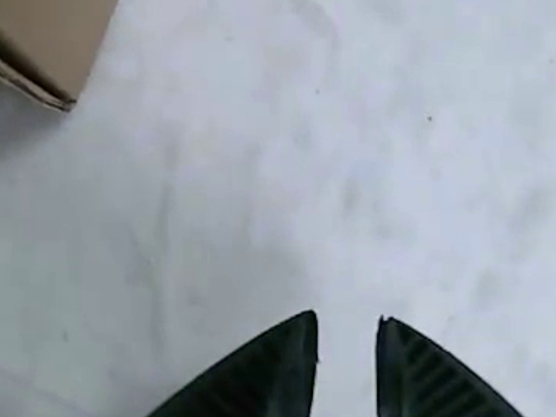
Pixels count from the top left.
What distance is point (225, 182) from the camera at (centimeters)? Around 17.6 cm
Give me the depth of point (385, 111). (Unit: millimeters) Around 179 mm
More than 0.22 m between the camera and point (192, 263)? No
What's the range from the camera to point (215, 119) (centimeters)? Around 18.0 cm
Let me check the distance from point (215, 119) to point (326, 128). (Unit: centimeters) Around 2.7 cm
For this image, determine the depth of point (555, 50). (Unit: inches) Around 7.1 in
